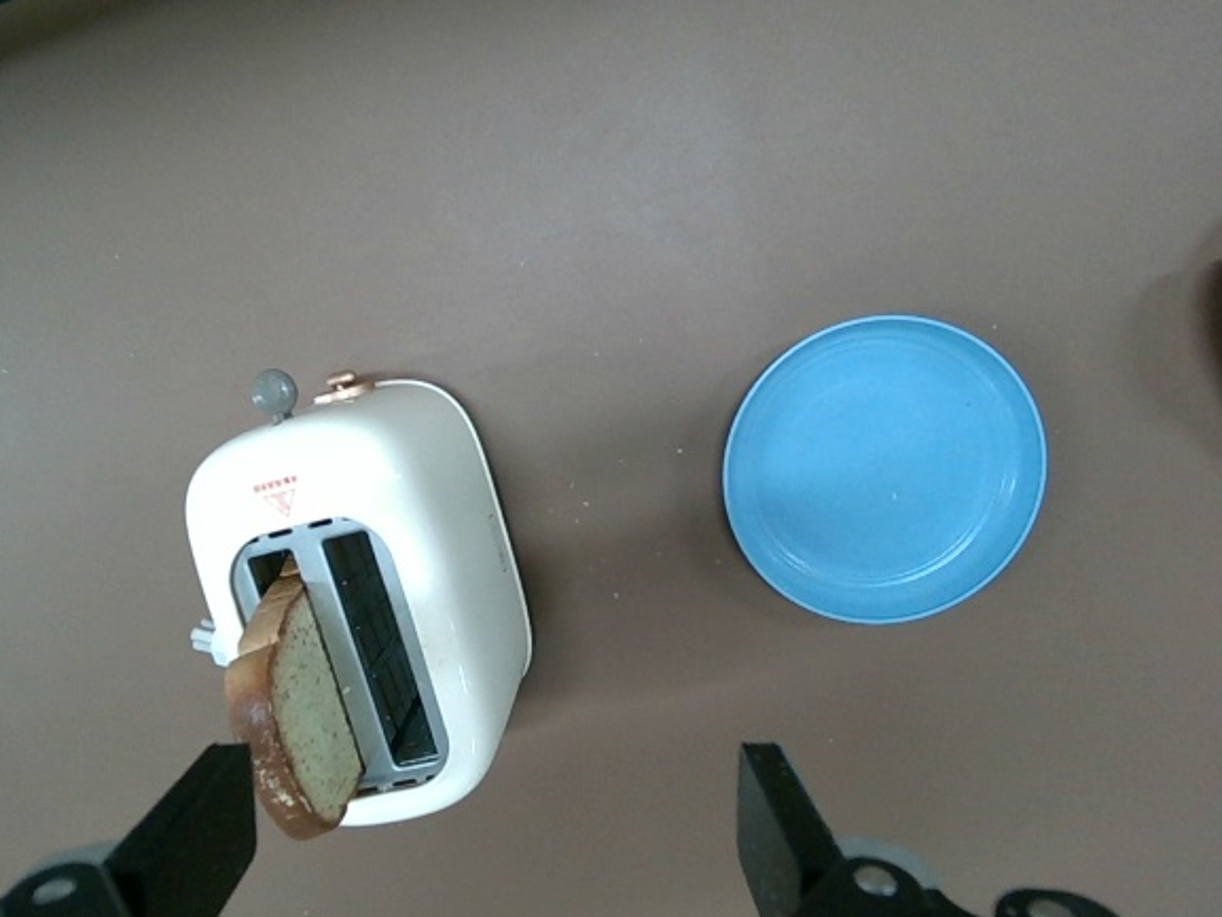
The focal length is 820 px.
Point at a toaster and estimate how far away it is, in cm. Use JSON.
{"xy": [367, 488], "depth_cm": 40.5}
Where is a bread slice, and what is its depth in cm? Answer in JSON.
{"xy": [286, 710], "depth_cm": 36.7}
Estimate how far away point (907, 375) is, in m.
0.52
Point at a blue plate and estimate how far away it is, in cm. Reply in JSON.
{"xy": [886, 460], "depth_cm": 53.2}
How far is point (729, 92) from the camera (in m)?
0.50
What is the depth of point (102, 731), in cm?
63.3
